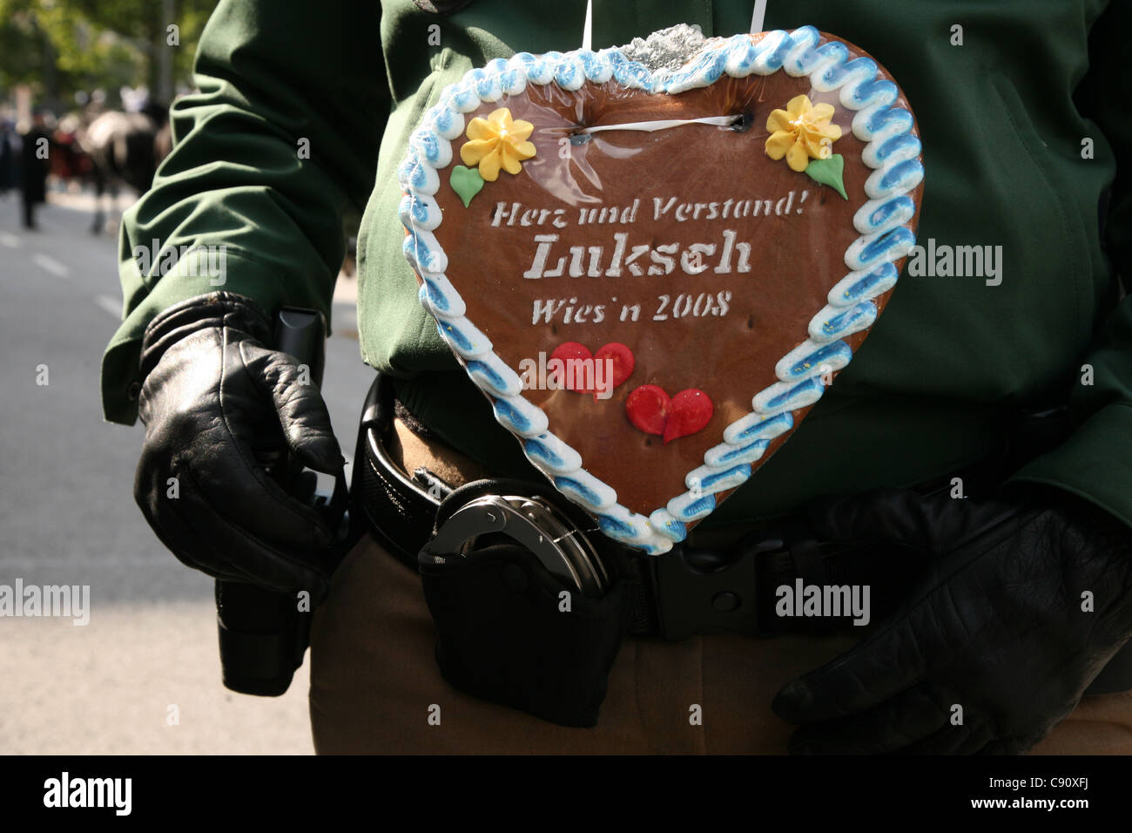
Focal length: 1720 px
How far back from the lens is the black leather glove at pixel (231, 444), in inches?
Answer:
33.3 inches.
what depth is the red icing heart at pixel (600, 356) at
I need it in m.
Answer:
0.779 meters.
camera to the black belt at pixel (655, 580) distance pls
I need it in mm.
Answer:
817 millimeters.
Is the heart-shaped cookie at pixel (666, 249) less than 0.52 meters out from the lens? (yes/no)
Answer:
No.
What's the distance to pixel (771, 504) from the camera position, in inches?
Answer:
32.7 inches.
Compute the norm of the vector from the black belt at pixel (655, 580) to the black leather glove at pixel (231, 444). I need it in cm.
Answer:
21.9 centimeters.
